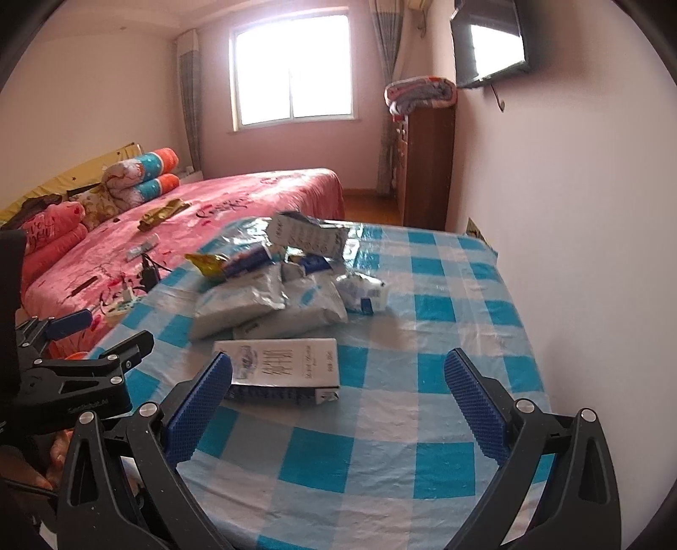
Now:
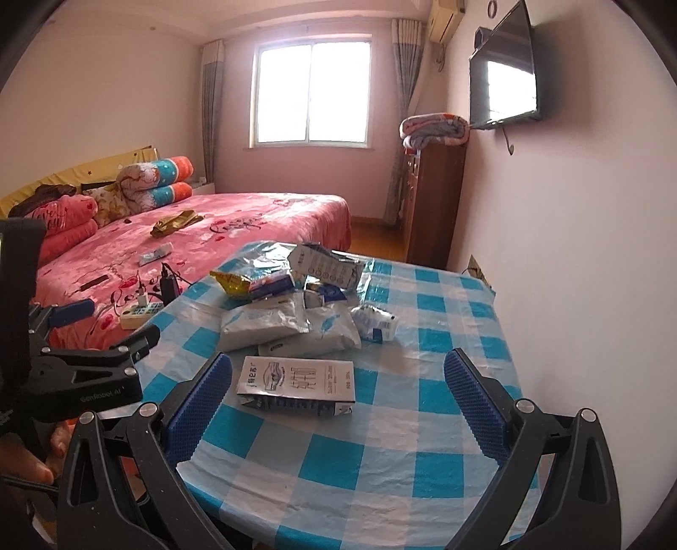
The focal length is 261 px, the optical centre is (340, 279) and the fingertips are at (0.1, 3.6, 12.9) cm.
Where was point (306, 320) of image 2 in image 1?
[282, 294]
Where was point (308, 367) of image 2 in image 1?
[282, 348]
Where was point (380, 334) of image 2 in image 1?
[370, 305]
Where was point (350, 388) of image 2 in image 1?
[332, 370]
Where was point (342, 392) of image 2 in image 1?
[323, 376]
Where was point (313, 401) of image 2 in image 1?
[290, 388]
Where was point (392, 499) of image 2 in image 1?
[388, 502]
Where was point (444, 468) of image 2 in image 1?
[450, 460]
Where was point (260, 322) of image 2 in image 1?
[232, 302]
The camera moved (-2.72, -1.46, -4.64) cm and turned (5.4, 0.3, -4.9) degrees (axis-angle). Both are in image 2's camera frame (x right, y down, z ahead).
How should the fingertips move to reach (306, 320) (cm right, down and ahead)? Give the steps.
Match in image 1: (282, 294)
Lens distortion: small
With the camera's turn undone = (282, 294) rotated by (-5.4, -0.3, 4.9) degrees = (278, 314)
Parallax in x = 278 - 306 = -28 px
Pixels from centre = 278 - 340 = -62 px
Depth = (focal length * move right - pixels from centre * move ahead) / parallax = (261 * (-2.72) - (-62) * (-4.64)) / (-28) = (-709.92 - 287.68) / (-28) = -997.6 / (-28) = 35.6 cm
Right of the camera = (x - centre x) * depth / focal length = (306 - 340) * 35.6 / 261 = -4.6 cm
Down from the camera = (y - centre y) * depth / focal length = (320 - 279) * 35.6 / 261 = 5.6 cm
Offset = (right, down, depth) - fingertips = (-4.6, 5.6, 35.6) - (0.1, 3.6, 12.9) = (-4.7, 2.0, 22.7) cm
Is that point where the fingertips would close? no
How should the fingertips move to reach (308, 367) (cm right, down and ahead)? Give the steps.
Match in image 1: (282, 348)
Lens distortion: small
With the camera's turn undone = (282, 348) rotated by (-5.4, -0.3, 4.9) degrees = (272, 370)
Parallax in x = 272 - 308 = -36 px
Pixels from centre = 272 - 340 = -68 px
Depth = (focal length * move right - pixels from centre * move ahead) / parallax = (261 * (-2.72) - (-68) * (-4.64)) / (-36) = (-709.92 - 315.52) / (-36) = -1025.44 / (-36) = 28.5 cm
Right of the camera ~ -3.7 cm
Down from the camera ~ 10.0 cm
Offset = (right, down, depth) - fingertips = (-3.7, 10.0, 28.5) - (0.1, 3.6, 12.9) = (-3.8, 6.4, 15.6) cm
Is that point where the fingertips would close? no
